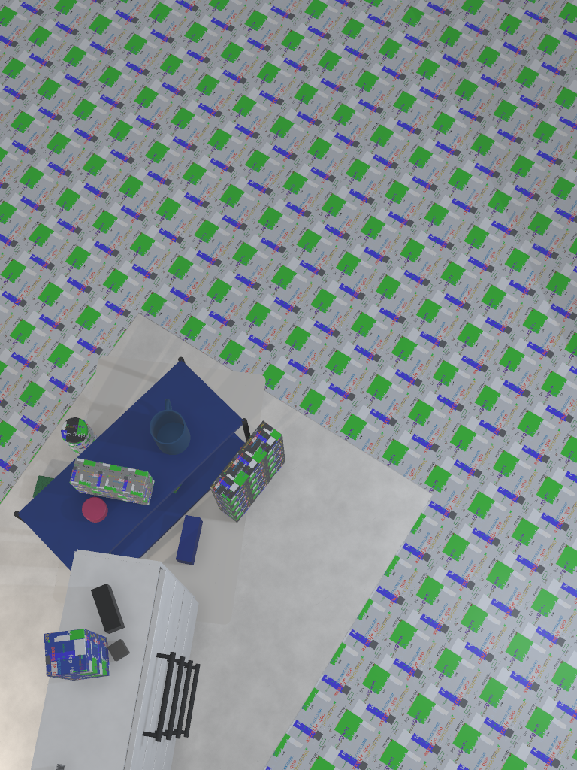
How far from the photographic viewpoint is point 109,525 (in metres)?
2.444

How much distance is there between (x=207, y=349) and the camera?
3.700 m

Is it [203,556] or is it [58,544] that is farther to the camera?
[203,556]

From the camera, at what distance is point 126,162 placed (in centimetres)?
390.9

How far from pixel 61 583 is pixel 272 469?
1.921 ft

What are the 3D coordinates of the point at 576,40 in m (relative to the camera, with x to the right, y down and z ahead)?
(1.049, -1.251, 4.012)

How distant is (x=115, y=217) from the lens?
384.7cm

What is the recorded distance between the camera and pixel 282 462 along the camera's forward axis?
2.727 m

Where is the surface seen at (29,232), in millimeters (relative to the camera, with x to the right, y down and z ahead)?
(-901, -530, 3837)

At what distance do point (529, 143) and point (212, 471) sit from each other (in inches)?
74.03

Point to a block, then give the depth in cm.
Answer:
(189, 540), 265.7 cm

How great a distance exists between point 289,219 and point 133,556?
1557 millimetres

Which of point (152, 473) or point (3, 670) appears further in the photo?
point (3, 670)

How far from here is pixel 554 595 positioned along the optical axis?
3.442 meters

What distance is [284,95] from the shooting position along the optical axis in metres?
3.972

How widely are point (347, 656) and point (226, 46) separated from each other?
220.5 centimetres

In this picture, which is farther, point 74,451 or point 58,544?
point 74,451

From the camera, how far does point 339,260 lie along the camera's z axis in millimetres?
3783
